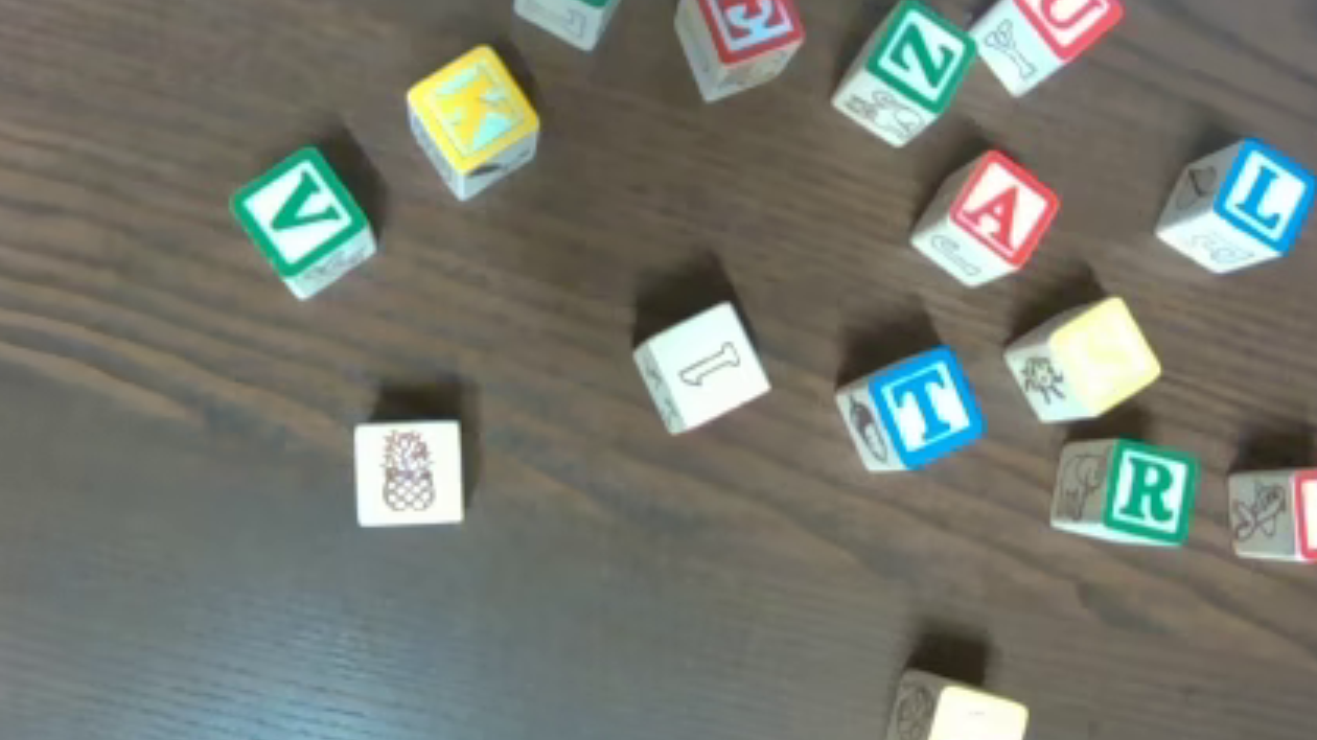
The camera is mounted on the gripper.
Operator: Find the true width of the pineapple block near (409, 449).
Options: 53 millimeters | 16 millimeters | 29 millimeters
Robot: 29 millimeters
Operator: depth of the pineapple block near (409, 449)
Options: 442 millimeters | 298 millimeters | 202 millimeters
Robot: 298 millimeters
